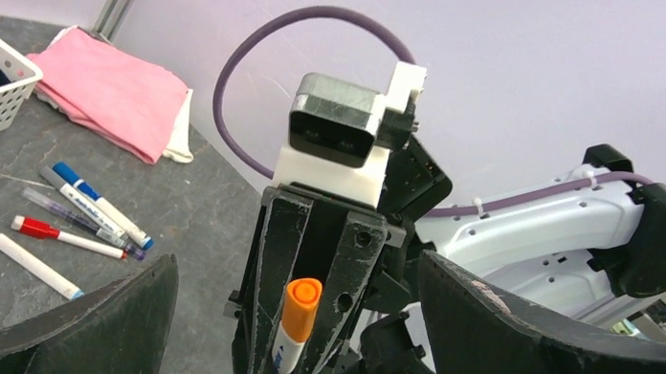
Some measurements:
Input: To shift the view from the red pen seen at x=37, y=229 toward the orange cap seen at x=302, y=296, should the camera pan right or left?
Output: Right.
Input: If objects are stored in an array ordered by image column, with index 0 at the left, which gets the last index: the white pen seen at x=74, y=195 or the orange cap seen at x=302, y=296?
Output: The orange cap.
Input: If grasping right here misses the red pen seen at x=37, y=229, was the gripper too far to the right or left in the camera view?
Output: Right.
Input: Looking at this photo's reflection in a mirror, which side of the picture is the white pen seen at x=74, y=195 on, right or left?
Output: Right.
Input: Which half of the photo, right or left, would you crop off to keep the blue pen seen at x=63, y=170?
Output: Right.
